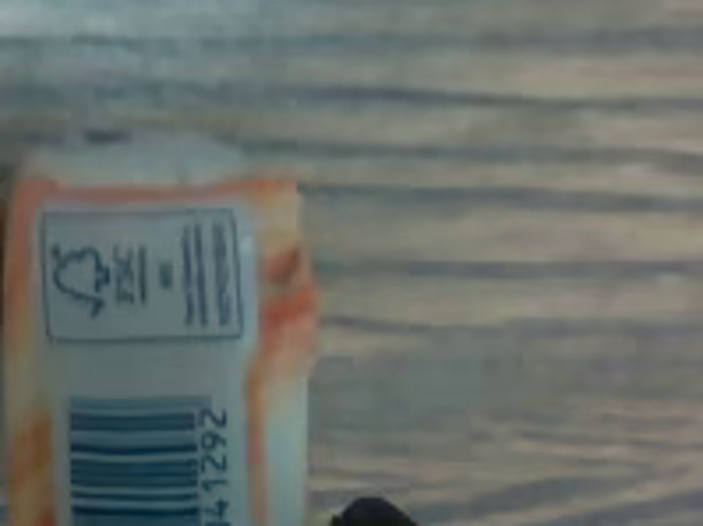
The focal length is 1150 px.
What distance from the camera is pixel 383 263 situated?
154 millimetres

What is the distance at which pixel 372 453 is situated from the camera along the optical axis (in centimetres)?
15.6

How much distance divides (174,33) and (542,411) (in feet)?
0.22

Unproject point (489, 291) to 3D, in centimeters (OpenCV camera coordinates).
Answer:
(1.7, 0.3, 15.8)

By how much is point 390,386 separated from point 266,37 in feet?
0.16

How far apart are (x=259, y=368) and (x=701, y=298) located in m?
0.09

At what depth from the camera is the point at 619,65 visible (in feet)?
0.53

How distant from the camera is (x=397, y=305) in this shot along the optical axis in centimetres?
15.5

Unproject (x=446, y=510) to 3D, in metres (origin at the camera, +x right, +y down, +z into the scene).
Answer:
(0.011, 0.031, 0.159)

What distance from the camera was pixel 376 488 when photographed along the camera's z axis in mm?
156

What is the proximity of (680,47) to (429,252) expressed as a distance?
0.140ft

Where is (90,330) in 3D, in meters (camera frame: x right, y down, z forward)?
(-0.021, 0.006, 0.093)

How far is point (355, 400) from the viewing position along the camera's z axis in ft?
0.51

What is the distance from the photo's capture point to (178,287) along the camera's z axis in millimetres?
94

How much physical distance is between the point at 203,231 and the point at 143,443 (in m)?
0.02

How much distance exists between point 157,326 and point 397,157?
2.60 inches

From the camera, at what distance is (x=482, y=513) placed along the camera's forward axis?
16.0 cm

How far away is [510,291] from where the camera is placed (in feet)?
0.52
